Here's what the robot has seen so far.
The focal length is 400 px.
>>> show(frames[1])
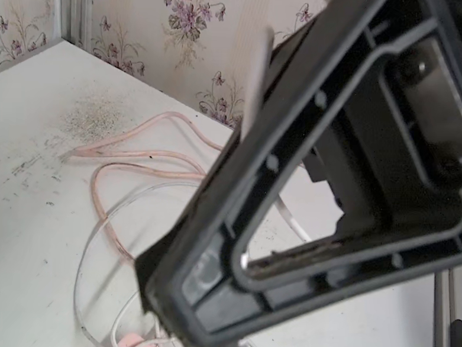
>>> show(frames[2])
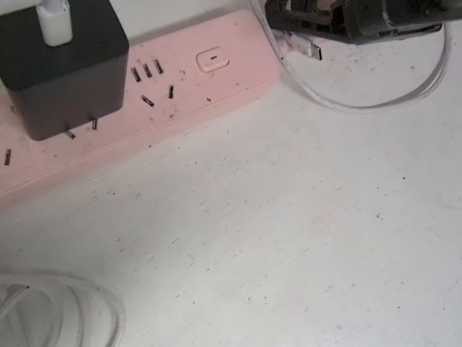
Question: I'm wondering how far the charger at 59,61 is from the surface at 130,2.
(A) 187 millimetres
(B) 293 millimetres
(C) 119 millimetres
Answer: (C)

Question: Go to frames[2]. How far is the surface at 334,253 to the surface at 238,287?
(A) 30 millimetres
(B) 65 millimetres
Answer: (B)

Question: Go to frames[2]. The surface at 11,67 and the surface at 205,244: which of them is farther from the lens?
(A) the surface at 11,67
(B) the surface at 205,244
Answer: (B)

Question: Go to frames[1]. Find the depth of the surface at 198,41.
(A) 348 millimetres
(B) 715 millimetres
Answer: (B)

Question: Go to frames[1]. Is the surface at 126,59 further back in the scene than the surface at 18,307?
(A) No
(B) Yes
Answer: (B)

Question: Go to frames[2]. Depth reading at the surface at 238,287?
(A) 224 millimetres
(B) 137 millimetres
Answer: (A)

